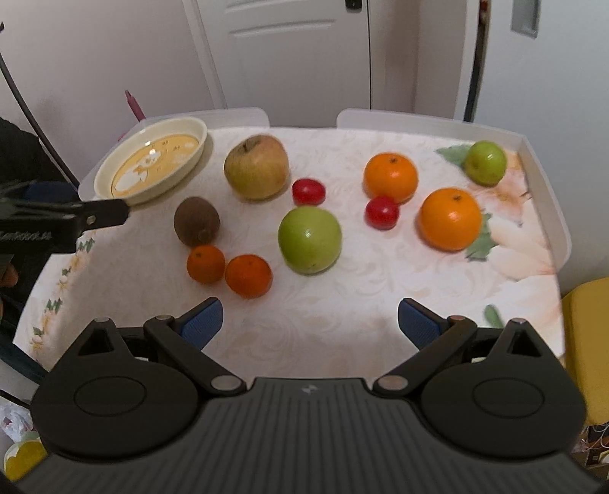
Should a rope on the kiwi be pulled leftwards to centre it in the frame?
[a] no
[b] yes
a

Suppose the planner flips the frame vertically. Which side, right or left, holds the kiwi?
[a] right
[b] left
b

